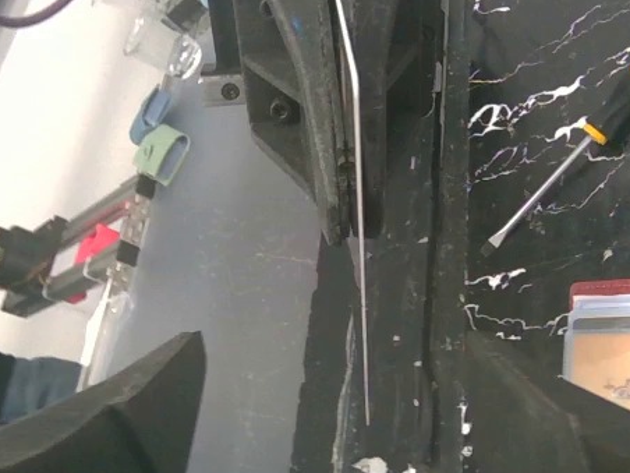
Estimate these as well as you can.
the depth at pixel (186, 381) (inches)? About 5.1 in
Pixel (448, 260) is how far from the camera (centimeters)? About 43.4 cm
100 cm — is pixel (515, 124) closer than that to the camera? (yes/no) Yes
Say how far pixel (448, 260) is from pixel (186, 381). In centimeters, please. About 33.0 cm
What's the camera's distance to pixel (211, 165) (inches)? About 31.6 in
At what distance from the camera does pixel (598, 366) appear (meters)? About 0.303 m
